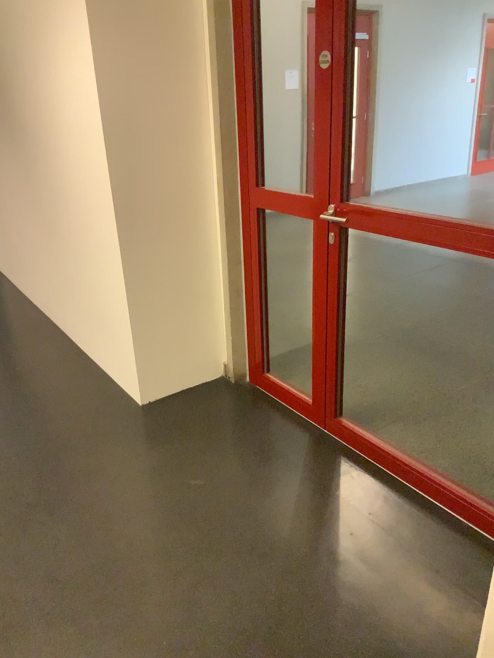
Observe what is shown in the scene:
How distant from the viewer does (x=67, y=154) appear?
2852 mm

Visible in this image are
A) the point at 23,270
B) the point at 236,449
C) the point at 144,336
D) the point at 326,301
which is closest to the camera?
the point at 326,301

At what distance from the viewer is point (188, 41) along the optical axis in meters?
2.44

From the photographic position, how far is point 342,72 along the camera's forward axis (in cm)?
198

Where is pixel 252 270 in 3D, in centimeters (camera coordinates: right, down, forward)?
(3, -26, 277)

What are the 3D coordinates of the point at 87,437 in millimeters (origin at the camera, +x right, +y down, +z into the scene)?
(-766, 558, 2648)

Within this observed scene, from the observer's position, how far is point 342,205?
2168mm

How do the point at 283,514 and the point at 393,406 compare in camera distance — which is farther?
the point at 393,406

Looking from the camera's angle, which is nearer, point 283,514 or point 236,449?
point 283,514

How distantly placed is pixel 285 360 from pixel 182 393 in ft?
2.30

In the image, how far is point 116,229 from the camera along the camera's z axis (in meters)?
2.58

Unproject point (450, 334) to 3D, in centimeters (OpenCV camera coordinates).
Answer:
(134, 8, 358)

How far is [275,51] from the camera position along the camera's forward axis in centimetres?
275

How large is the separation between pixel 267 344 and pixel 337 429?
102 cm

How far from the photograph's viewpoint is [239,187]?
2590 millimetres

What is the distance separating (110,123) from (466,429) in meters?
2.15

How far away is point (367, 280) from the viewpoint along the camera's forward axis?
4.56 m

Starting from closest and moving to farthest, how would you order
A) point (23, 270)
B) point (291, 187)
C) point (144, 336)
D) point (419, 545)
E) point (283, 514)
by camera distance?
1. point (419, 545)
2. point (283, 514)
3. point (144, 336)
4. point (291, 187)
5. point (23, 270)

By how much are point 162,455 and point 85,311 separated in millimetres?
1153

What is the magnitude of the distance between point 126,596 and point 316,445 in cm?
108

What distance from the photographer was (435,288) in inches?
171

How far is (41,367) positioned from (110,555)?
5.64ft

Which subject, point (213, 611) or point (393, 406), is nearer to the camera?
point (213, 611)
